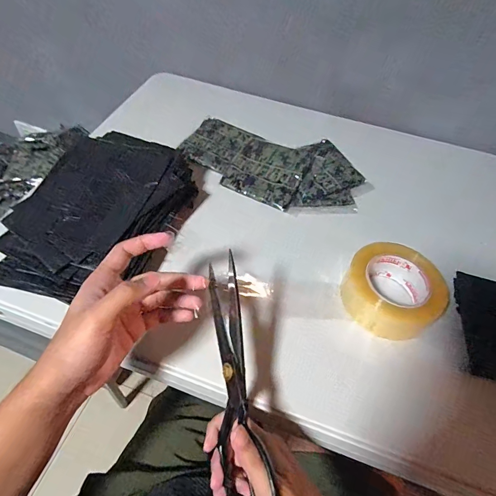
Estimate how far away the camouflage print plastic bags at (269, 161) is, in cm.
62.2
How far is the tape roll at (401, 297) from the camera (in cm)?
46.5
